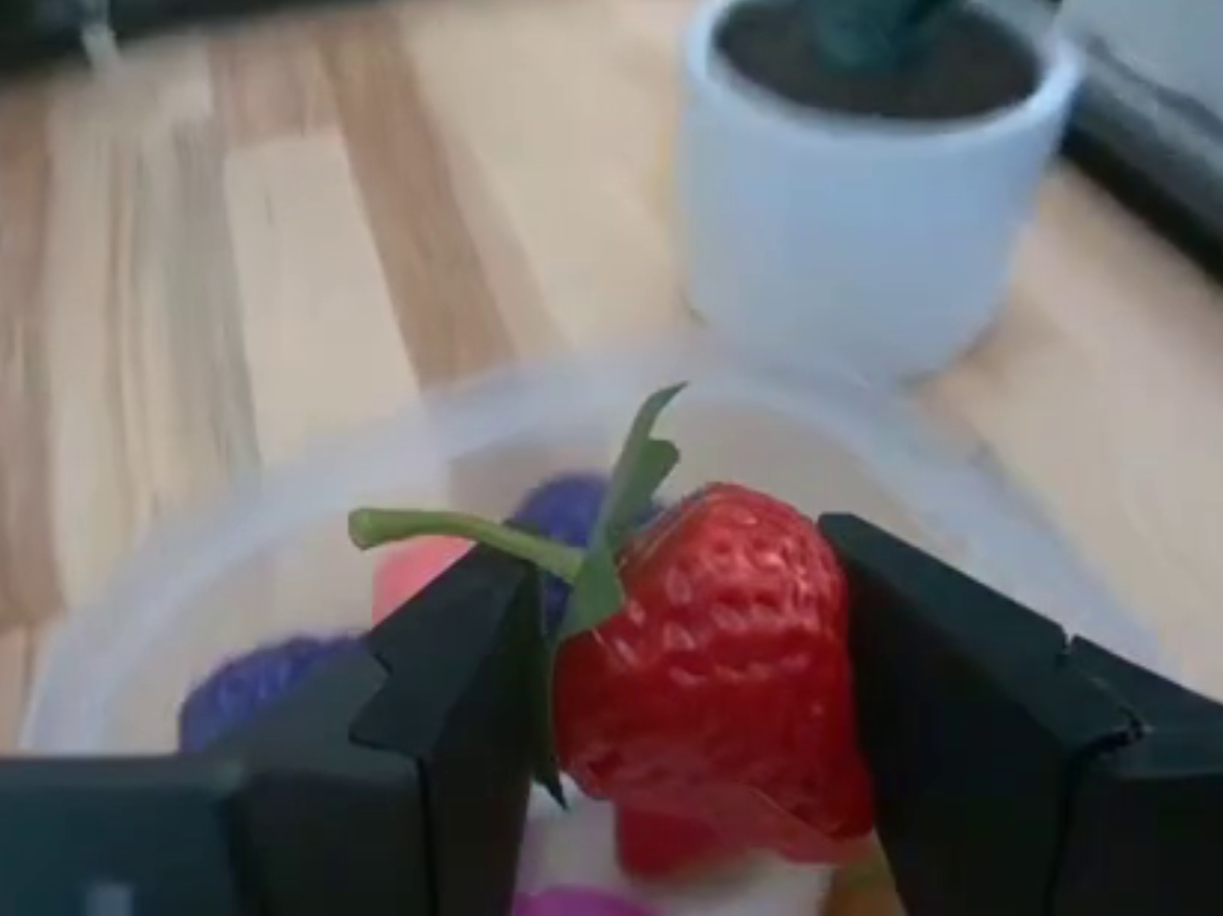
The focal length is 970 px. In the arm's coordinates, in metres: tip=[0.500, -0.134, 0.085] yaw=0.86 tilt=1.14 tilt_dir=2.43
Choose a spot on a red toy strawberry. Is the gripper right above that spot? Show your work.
Red toy strawberry: pixel (712, 670)
Where the gripper would land: (685, 552)
Offset right in the picture ≈ 0.000 m
Offset up in the picture ≈ -0.022 m
Picture right, in the arm's axes = (cos(yaw), sin(yaw)) = (cos(0.86), sin(0.86)) = (0.652, 0.758)
Picture up, in the arm's axes = (-sin(yaw), cos(yaw)) = (-0.758, 0.652)
Move = offset right × picture right + offset up × picture up = 0.000 × (0.652, 0.758) + (-0.022) × (-0.758, 0.652) = (0.017, -0.014) m
New position = tip + move = (0.500, -0.134) + (0.017, -0.014) = (0.517, -0.148) m
Length of the move = √(0.017² + (-0.014)²) = 0.022 m
Lined up (within 0.02 m)? 0.022 ≥ 0.02, so no
